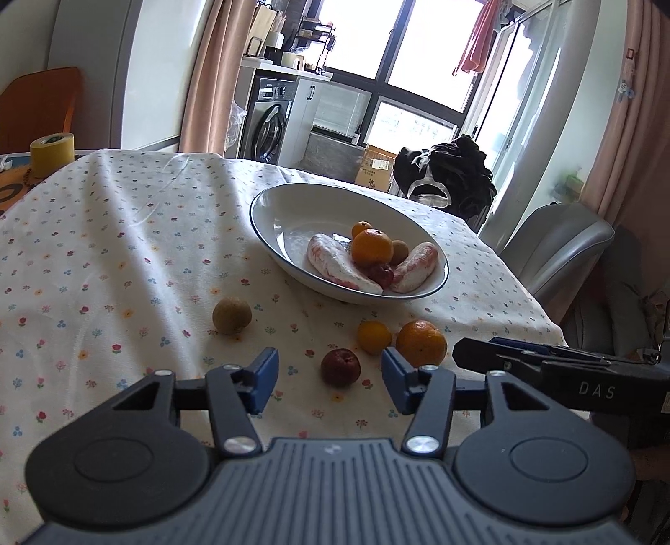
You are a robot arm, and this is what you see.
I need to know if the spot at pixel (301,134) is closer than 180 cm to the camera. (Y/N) N.
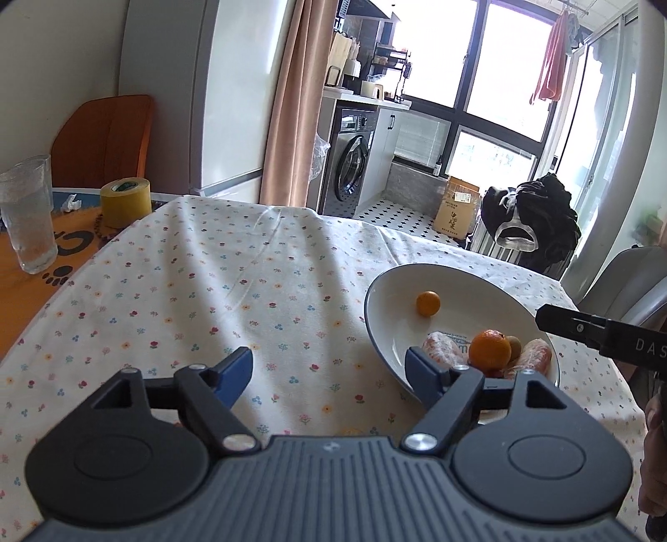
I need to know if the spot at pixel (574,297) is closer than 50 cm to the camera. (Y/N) N.
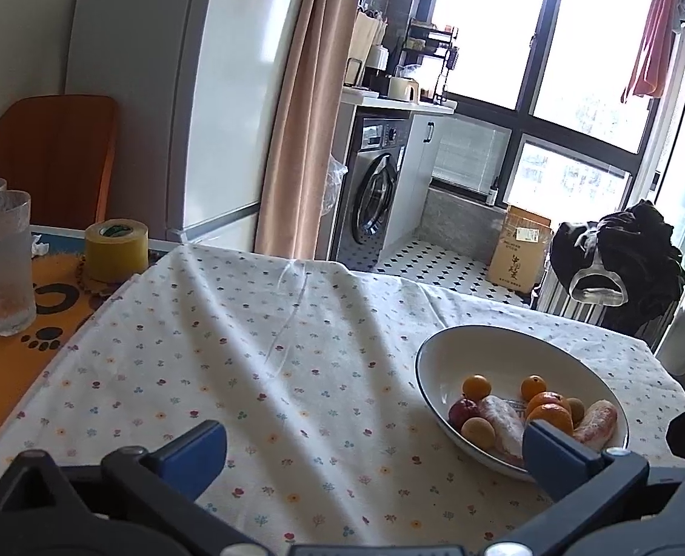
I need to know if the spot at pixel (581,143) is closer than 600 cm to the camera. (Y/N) Y.
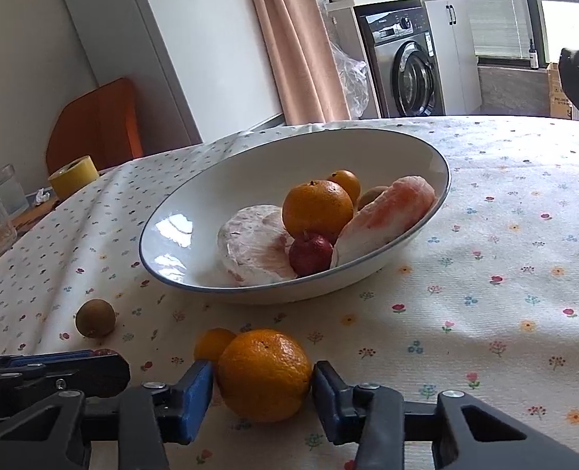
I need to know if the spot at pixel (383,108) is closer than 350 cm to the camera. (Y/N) Y.
